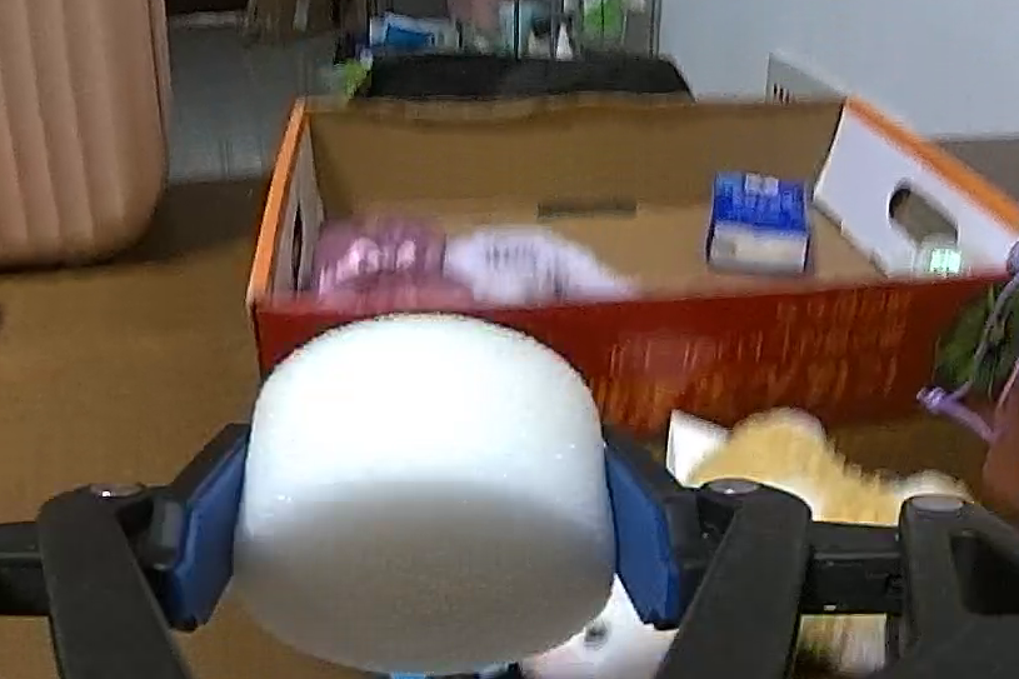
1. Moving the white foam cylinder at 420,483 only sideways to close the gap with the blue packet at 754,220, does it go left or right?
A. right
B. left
A. right
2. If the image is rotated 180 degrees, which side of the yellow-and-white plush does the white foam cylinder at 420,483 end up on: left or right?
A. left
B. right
B. right
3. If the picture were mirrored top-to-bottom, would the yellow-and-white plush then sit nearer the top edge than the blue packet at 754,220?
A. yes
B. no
A. yes
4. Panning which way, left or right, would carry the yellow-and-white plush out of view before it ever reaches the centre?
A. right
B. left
B. left
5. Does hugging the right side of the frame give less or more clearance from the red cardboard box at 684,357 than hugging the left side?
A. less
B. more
A. less
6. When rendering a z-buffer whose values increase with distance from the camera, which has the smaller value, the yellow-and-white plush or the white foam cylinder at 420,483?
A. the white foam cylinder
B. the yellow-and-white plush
A. the white foam cylinder
